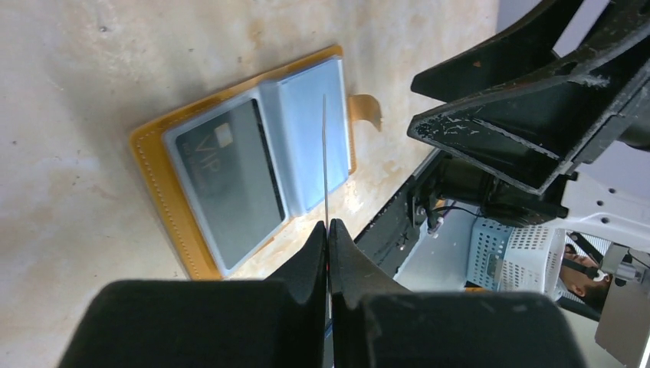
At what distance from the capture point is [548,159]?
0.17 meters

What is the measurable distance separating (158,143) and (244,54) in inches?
2.69

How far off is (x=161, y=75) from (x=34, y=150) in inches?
2.19

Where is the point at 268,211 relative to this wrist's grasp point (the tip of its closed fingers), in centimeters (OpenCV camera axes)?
(-3.9, -0.2, 5.9)

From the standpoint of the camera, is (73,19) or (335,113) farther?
(335,113)

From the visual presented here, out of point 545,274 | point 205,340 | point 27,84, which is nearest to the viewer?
point 205,340

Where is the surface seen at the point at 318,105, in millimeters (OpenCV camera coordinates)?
(-8, -52, 218)

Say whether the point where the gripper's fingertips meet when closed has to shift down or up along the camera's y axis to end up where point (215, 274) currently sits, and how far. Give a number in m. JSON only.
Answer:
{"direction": "down", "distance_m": 0.032}

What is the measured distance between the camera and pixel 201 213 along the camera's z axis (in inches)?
6.61

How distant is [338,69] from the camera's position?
0.23 meters

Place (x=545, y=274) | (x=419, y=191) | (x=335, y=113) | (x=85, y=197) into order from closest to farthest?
1. (x=85, y=197)
2. (x=335, y=113)
3. (x=419, y=191)
4. (x=545, y=274)

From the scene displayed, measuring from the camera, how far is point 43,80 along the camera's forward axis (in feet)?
0.38

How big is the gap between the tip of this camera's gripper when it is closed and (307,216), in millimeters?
112

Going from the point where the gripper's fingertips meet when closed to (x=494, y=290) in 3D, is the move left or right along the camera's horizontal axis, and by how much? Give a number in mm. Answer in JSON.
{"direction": "right", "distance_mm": 17}

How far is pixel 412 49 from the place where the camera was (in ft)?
1.09

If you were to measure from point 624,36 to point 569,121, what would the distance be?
4.2cm

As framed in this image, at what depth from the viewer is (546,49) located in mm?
212

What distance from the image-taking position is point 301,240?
0.26 metres

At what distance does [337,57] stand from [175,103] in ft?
0.39

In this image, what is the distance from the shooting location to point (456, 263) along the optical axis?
2.429ft

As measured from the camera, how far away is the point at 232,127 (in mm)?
171

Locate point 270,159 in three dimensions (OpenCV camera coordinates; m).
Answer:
(-0.036, -0.015, 0.200)

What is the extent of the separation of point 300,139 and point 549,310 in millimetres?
189

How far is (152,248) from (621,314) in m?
1.16

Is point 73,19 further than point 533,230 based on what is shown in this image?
No

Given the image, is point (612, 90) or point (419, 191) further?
point (419, 191)

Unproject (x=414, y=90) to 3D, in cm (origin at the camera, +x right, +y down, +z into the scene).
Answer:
(6.2, -6.9, 24.6)
